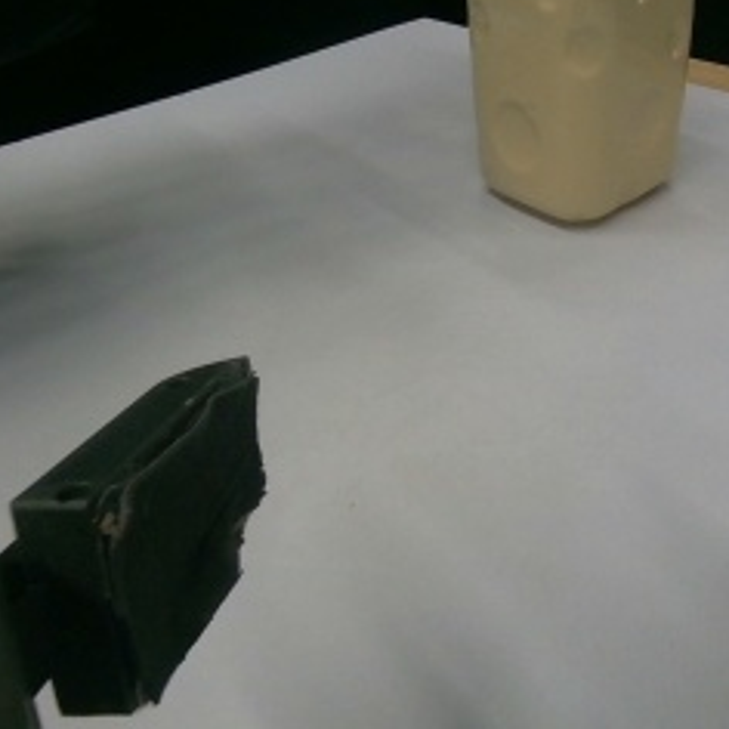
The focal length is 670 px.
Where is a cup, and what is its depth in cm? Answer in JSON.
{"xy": [579, 94], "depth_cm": 27.8}
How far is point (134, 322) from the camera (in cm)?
29.9
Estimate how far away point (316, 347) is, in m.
0.274
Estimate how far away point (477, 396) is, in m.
0.244
